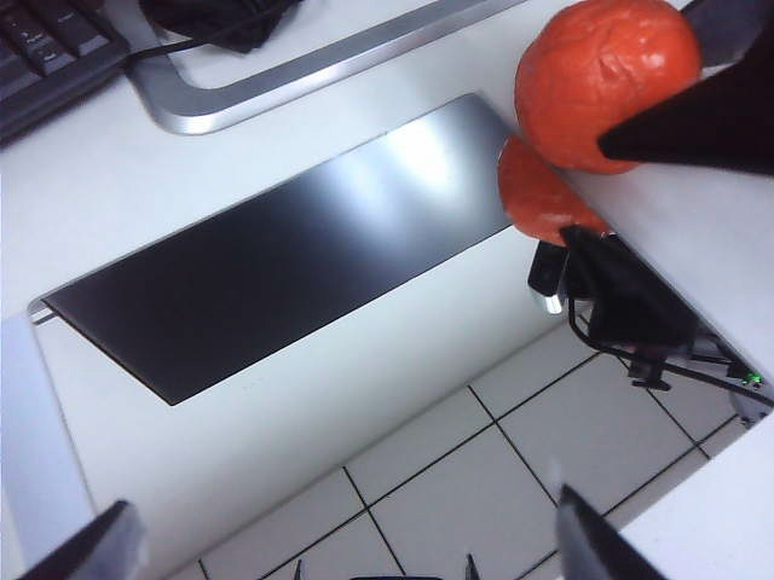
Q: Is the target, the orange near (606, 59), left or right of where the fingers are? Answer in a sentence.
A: From the hand's current position, the orange near (606, 59) is to the right.
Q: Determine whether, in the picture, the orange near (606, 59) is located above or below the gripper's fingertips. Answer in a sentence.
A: In the picture, the orange near (606, 59) is above the gripper's fingertips.
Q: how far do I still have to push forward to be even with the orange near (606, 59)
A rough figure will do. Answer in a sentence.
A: Depth-wise, along the approach, the orange near (606, 59) lies in front of the fingers by 161 mm.
